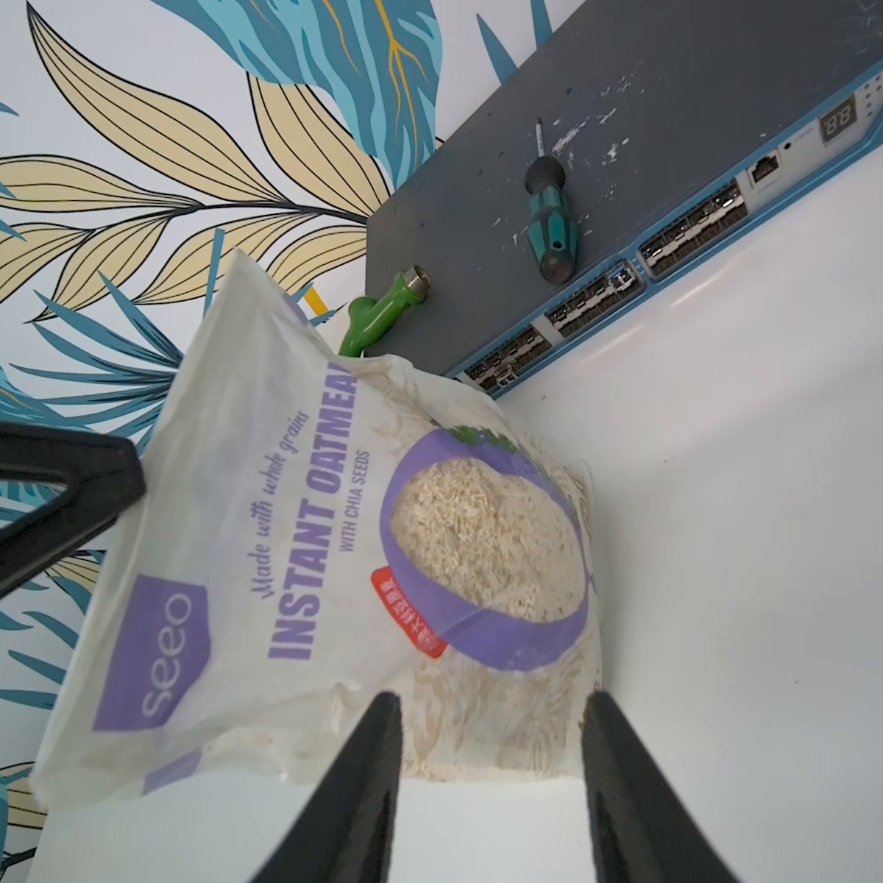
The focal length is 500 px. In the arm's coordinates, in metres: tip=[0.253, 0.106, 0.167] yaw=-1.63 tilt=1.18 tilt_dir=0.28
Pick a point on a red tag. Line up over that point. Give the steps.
Red tag: at (410, 615)
Spot straight below the gripper: (740, 760)
Gap right in the image ≈ -0.055 m
Gap up in the image ≈ 0.033 m
Image right, in the arm's axes = (cos(yaw), sin(yaw)) = (cos(-1.63), sin(-1.63)) = (-0.059, -0.998)
Image up, in the arm's axes = (-sin(yaw), cos(yaw)) = (0.998, -0.059)
Move = gap right · image right + gap up · image up = -0.055 · (-0.059, -0.998) + 0.033 · (0.998, -0.059) = (0.036, 0.053) m
Target = tip + move = (0.253, 0.106) + (0.036, 0.053) = (0.289, 0.159) m
Distance to move = √(0.036² + 0.053²) = 0.064 m
Lined up already (within 0.02 m)? 0.064 ≥ 0.02, so no
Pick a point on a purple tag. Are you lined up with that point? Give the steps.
Purple tag: at (152, 657)
Spot straight below the gripper: (740, 760)
Gap right in the image ≈ -0.074 m
Gap up in the image ≈ 0.013 m
Image right, in the arm's axes = (cos(yaw), sin(yaw)) = (cos(-1.63), sin(-1.63)) = (-0.059, -0.998)
Image up, in the arm's axes = (-sin(yaw), cos(yaw)) = (0.998, -0.059)
Move = gap right · image right + gap up · image up = -0.074 · (-0.059, -0.998) + 0.013 · (0.998, -0.059) = (0.017, 0.073) m
Target = tip + move = (0.253, 0.106) + (0.017, 0.073) = (0.270, 0.179) m
Distance to move = √(0.017² + 0.073²) = 0.075 m
Lined up (within 0.02 m)? 0.075 ≥ 0.02, so no
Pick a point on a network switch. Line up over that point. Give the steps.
Network switch: at (675, 100)
Spot straight below the gripper: (740, 760)
Gap right in the image ≈ 0.062 m, ignoring height (the point only appears left of the landing spot because of the viewpoint)
Gap up in the image ≈ 0.322 m
Image right, in the arm's axes = (cos(yaw), sin(yaw)) = (cos(-1.63), sin(-1.63)) = (-0.059, -0.998)
Image up, in the arm's axes = (-sin(yaw), cos(yaw)) = (0.998, -0.059)
Move = gap right · image right + gap up · image up = 0.062 · (-0.059, -0.998) + 0.322 · (0.998, -0.059) = (0.318, -0.081) m
Target = tip + move = (0.253, 0.106) + (0.318, -0.081) = (0.571, 0.025) m
Distance to move = √(0.318² + (-0.081)²) = 0.328 m
Lined up already (within 0.02 m)? 0.328 ≥ 0.02, so no
